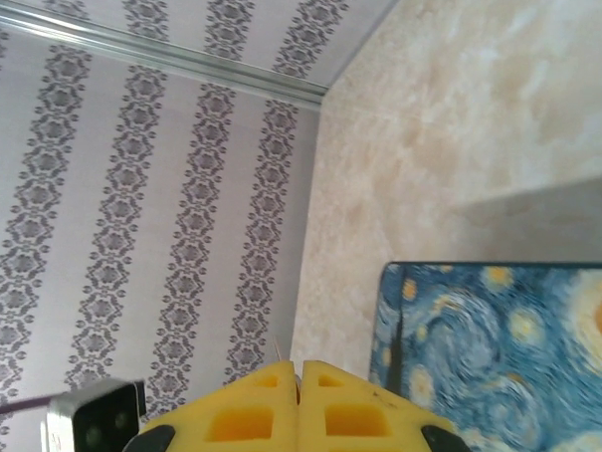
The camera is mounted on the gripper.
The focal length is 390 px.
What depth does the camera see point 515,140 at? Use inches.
10.7 in
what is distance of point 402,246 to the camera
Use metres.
0.394 m
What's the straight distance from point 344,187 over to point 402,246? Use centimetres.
20.7 cm
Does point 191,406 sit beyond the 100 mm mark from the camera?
No
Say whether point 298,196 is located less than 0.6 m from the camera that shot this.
No
